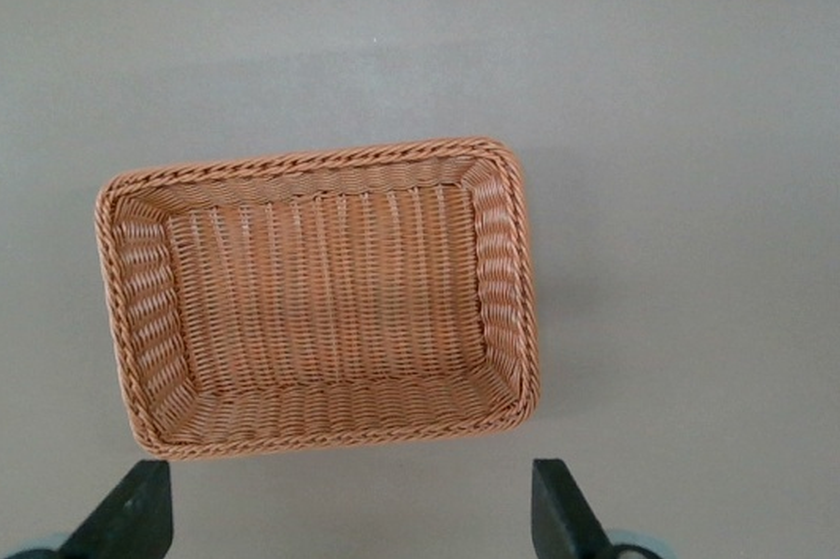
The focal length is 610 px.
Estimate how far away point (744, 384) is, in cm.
56.9
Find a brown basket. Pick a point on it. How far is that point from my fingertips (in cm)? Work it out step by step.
Where the fingertips would meet: at (353, 473), depth ≈ 16.4 cm
Brown basket: at (307, 160), depth ≈ 48.3 cm
Ahead = object depth - fingertip depth = 48.3 - 16.4 = 31.9 cm
Right of the fingertips ≈ -5.6 cm
Down from the fingertips ≈ -12.7 cm
Total distance = √(ahead² + right² + down²) = √(31.9² + (-5.6)² + (-12.7)²) = 34.8 cm
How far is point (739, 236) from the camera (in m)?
0.553
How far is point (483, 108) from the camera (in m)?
0.540
